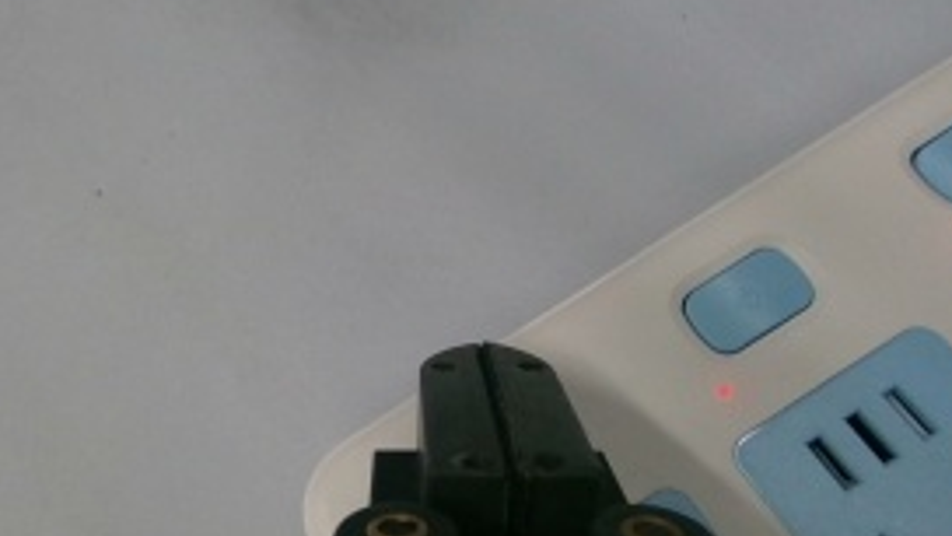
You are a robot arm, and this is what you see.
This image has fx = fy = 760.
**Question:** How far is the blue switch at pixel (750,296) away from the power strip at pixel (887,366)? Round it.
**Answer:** 2 cm

